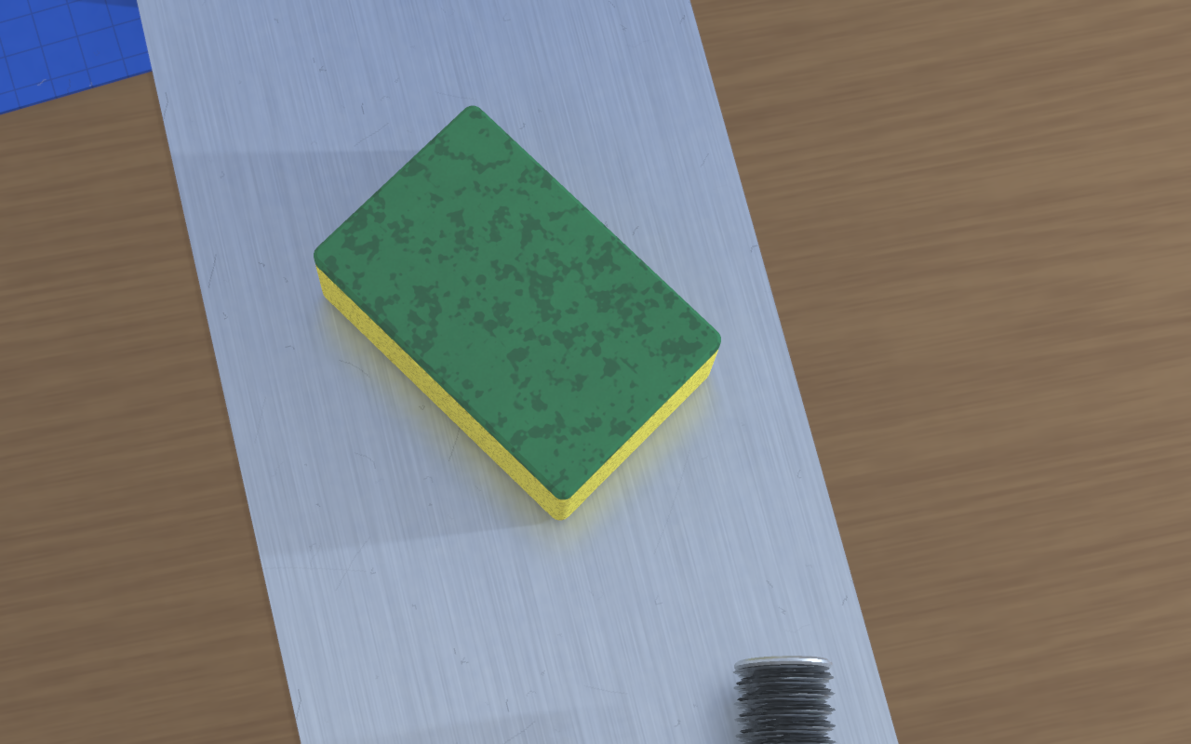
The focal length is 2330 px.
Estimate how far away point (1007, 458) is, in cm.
89.5
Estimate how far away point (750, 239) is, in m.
0.652
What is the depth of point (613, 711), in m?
0.618
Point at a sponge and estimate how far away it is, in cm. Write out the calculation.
Pixel: (516, 312)
Edge pixels: (385, 183), (647, 437)
Size in pixels = √((647 - 385)² + (437 - 183)²) = 365 px
True size ≈ 9.6 cm
Depth = focal length · true size / size in pixels = 2330 · 9.6 / 365 = 61.3 cm
